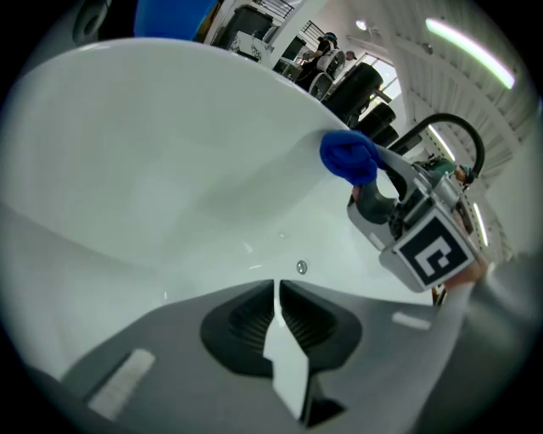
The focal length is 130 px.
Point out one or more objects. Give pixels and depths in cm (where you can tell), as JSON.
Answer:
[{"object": "tub wall", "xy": [153, 169]}, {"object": "blue cloth", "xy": [347, 158], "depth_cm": 11.0}]

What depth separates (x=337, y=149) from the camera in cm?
11.3

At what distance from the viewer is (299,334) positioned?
0.078 meters

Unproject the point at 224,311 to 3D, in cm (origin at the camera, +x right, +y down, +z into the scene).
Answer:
(-2.6, 4.8, 5.5)

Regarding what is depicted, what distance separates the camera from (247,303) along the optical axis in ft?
0.222

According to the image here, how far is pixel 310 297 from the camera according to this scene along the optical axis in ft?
0.240

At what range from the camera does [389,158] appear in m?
0.114

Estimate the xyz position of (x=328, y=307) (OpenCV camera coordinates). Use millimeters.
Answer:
(29, 48, 58)

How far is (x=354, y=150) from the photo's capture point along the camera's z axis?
0.345 ft

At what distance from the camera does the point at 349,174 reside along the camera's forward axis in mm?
126

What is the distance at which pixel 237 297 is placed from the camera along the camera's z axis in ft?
0.234
